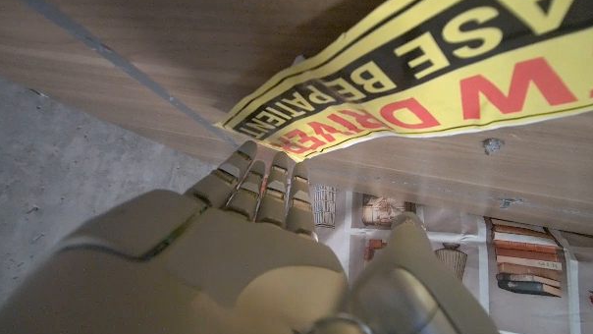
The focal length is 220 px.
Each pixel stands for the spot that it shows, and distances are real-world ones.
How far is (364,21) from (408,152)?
0.16 meters

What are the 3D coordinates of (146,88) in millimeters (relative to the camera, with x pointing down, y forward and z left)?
(-61, 189, 128)

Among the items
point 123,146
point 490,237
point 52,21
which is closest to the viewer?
point 52,21

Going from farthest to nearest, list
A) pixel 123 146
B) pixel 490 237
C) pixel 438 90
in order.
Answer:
pixel 490 237
pixel 123 146
pixel 438 90

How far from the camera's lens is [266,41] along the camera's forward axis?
10.3 centimetres

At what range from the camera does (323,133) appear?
179 mm

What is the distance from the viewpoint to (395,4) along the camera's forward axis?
6.8 cm

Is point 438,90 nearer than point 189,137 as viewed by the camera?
Yes

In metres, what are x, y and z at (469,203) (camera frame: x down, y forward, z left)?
(0.068, 0.427, -0.344)

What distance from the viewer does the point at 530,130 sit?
0.13 metres

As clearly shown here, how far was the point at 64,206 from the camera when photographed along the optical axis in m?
0.33

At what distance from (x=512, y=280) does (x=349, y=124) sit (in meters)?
0.66

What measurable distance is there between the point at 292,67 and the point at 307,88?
15 mm

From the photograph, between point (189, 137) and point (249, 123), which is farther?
point (189, 137)

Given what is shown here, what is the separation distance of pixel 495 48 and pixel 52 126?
1.503 feet

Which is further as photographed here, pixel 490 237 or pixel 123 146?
pixel 490 237

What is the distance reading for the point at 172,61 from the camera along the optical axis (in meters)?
0.14

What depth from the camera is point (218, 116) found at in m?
0.22

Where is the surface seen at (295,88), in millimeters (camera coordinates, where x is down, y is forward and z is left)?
(-41, 125, 1)

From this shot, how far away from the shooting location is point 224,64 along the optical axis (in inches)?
5.06

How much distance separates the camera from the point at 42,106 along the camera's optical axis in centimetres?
28.8

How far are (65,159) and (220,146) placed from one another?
0.21 m

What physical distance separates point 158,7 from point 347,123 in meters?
0.12
